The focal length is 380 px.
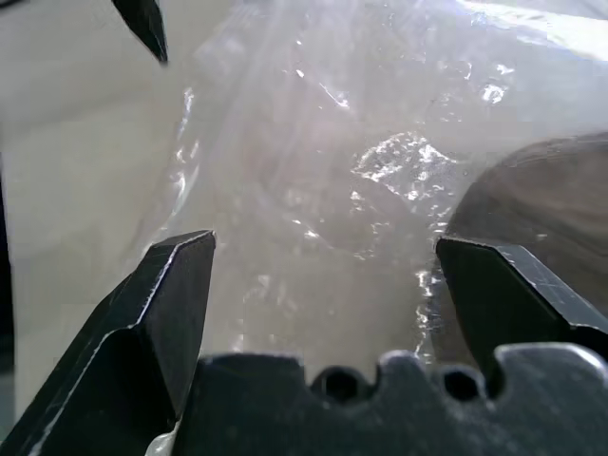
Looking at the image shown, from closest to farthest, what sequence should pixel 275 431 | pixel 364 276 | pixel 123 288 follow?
pixel 275 431
pixel 123 288
pixel 364 276

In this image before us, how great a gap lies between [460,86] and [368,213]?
90 millimetres

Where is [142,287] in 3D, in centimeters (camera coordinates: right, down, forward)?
(-2.7, 1.0, 6.5)

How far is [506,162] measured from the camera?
16.8 centimetres

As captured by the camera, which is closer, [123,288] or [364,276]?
[123,288]

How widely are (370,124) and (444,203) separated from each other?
57mm

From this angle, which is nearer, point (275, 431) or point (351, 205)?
point (275, 431)

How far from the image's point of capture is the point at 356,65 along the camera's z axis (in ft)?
0.700

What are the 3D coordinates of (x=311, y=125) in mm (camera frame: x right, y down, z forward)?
(7, -54, 198)

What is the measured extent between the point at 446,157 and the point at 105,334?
0.166 metres

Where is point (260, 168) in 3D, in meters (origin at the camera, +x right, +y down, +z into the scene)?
(-0.019, -0.030, 0.189)

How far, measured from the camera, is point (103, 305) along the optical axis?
6.3 cm

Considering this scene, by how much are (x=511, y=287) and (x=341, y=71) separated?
0.572 ft

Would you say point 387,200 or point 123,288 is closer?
point 123,288

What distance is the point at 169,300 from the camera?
0.067 metres

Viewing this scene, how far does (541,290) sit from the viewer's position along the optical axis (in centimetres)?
6.4

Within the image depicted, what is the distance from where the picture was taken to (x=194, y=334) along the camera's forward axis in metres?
0.078

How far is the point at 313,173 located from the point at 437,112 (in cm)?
7.2

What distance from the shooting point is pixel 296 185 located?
0.183 metres

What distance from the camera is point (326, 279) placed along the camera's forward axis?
0.161 m

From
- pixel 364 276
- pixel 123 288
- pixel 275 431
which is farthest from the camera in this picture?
pixel 364 276

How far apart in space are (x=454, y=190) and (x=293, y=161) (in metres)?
0.078

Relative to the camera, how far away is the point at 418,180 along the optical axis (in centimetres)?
17.6
